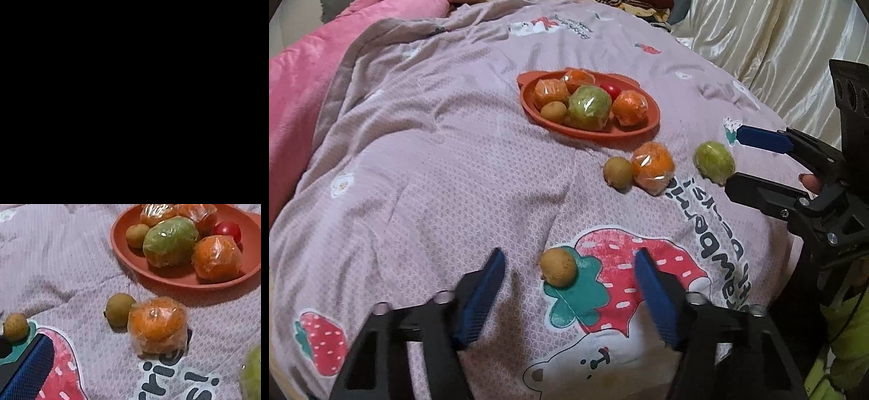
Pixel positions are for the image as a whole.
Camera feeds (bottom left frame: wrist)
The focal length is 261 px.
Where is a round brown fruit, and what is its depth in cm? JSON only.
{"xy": [16, 325], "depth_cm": 19.6}
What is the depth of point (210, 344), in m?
0.181
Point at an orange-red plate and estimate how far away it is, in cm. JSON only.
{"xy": [254, 262], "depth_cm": 21.8}
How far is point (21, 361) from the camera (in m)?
0.085
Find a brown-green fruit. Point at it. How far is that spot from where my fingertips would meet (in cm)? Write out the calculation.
Where the fingertips would meet: at (159, 338), depth ≈ 12.9 cm
Brown-green fruit: at (119, 310), depth ≈ 19.8 cm
Forward = object depth − fingertip depth = 19.8 − 12.9 = 6.9 cm
Right of the fingertips ≈ -3.1 cm
Down from the fingertips ≈ -0.2 cm
Total distance = √(forward² + right² + down²) = √(6.9² + (-3.1)² + (-0.2)²) = 7.6 cm
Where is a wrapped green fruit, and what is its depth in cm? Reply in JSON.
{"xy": [256, 386], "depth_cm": 13.4}
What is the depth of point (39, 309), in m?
0.218
